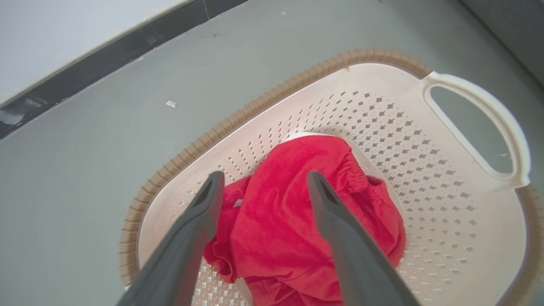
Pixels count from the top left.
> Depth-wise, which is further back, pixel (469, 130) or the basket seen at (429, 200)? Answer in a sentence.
That would be pixel (469, 130).
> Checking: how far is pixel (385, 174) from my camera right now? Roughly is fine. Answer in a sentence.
The depth is 26 cm.
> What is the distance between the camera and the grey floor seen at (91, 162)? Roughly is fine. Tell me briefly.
31 cm or so.
